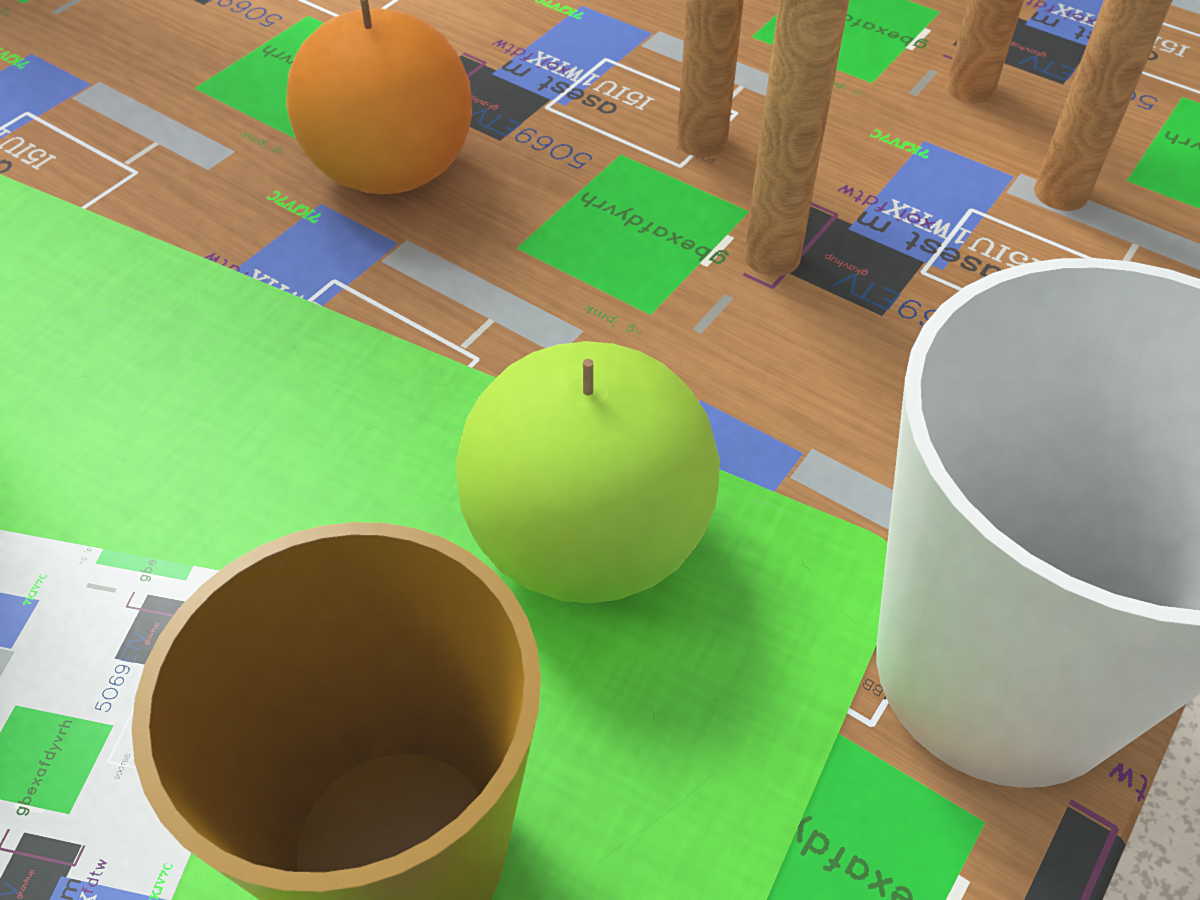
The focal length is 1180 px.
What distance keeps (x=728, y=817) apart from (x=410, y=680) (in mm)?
83

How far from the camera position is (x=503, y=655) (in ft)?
0.756

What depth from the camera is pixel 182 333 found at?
37.9 cm

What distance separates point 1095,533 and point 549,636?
143mm

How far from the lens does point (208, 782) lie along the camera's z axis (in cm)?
22.8

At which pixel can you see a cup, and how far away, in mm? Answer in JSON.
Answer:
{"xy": [1075, 484], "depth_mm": 295}

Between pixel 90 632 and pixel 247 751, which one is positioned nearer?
pixel 247 751

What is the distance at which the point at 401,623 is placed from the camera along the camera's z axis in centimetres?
25.1

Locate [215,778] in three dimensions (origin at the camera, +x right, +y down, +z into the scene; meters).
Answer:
(-0.075, 0.064, 0.231)

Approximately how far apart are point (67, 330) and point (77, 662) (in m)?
0.125

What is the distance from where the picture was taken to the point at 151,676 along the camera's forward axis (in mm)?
212

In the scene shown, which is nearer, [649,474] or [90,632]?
[649,474]

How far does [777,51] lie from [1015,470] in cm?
13.8

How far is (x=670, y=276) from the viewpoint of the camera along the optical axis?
39.8 cm

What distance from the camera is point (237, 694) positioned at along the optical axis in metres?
0.240

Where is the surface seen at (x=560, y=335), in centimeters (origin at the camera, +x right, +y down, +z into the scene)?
(-1.3, -3.7, 38.1)

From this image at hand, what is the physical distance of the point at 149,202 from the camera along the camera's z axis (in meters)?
0.420

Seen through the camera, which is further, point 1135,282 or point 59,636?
point 59,636
